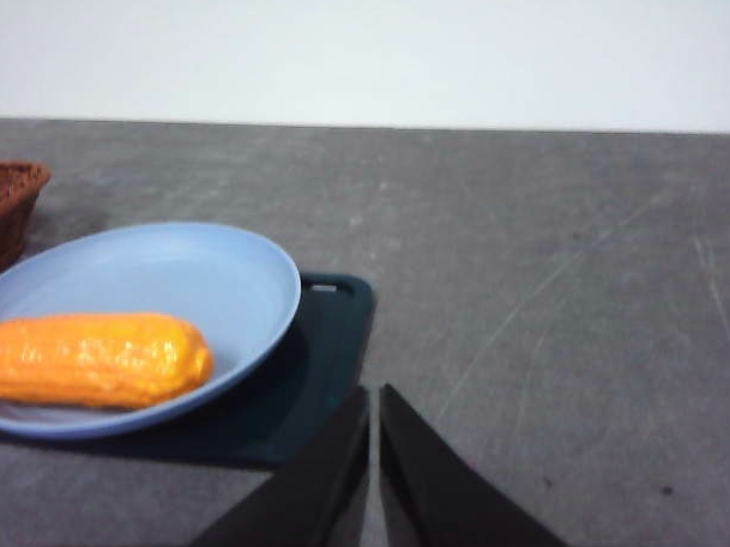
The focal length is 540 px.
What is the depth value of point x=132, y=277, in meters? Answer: 0.382
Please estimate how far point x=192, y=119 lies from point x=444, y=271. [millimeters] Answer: 486
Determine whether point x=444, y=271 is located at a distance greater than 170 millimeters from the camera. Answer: Yes
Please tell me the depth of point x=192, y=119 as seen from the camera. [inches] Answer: 29.0
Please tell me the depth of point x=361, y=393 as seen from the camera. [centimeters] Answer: 11.6
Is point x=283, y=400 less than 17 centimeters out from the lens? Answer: No
